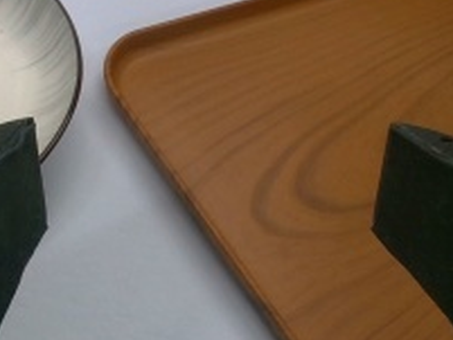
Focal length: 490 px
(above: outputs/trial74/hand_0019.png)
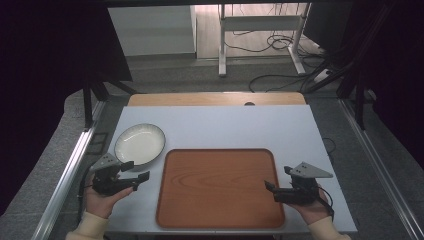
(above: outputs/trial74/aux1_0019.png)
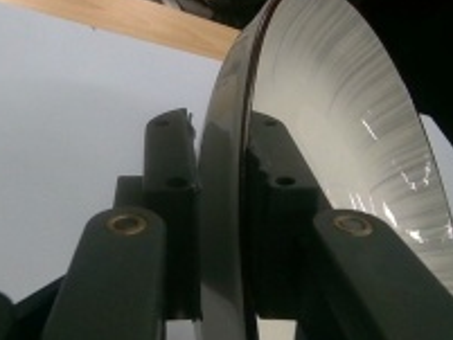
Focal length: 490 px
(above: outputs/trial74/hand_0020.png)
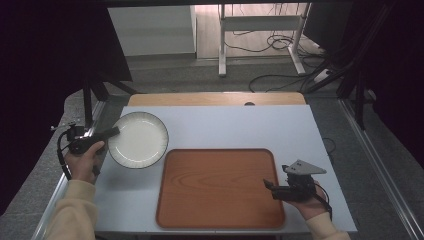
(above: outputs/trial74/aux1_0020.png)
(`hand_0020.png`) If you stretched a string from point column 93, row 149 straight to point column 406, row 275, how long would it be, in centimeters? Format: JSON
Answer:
{"answer_cm": 24.3}
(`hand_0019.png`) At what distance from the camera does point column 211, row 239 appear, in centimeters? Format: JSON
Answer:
{"answer_cm": 20.8}
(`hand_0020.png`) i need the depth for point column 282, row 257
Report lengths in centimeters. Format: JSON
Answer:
{"answer_cm": 8.7}
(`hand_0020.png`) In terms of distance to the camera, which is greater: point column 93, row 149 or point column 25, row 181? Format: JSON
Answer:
{"answer": "point column 93, row 149"}
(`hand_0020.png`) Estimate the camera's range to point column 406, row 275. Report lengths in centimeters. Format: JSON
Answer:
{"answer_cm": 6.8}
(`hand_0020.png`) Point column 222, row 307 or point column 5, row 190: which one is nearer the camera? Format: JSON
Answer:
{"answer": "point column 222, row 307"}
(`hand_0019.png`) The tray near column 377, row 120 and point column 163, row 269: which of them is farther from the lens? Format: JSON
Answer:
{"answer": "tray near column 377, row 120"}
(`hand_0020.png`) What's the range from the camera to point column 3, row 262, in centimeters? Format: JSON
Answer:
{"answer_cm": 20.8}
